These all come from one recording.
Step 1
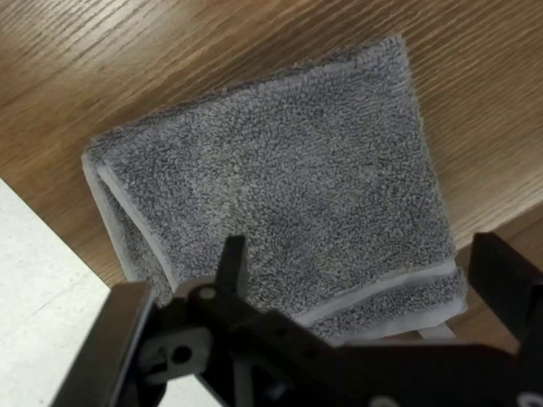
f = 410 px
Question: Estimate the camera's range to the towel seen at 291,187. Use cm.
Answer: Its depth is about 23.6 cm.

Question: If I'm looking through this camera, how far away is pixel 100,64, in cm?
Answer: Close to 22.5 cm.

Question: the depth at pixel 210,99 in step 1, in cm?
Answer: Roughly 22.8 cm.

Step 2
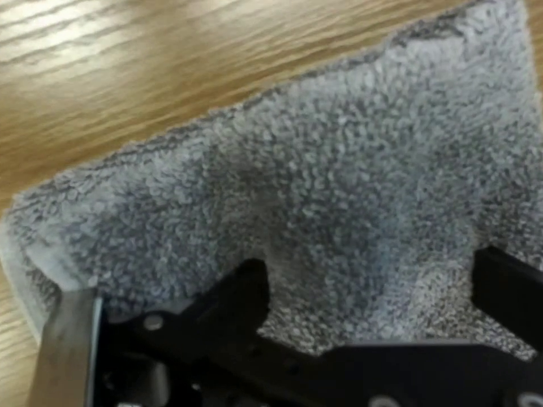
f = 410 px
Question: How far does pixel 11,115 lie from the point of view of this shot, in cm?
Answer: 13.8 cm, roughly.

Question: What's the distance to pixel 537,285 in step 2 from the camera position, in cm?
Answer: It's about 11.9 cm away.

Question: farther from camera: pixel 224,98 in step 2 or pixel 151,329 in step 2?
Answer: Pixel 224,98 in step 2 is the more distant one.

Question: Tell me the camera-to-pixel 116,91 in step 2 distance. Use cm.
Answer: About 13.8 cm.

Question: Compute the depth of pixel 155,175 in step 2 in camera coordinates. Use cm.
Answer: Approximately 13.4 cm.

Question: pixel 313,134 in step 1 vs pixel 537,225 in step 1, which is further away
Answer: That's pixel 537,225 in step 1.

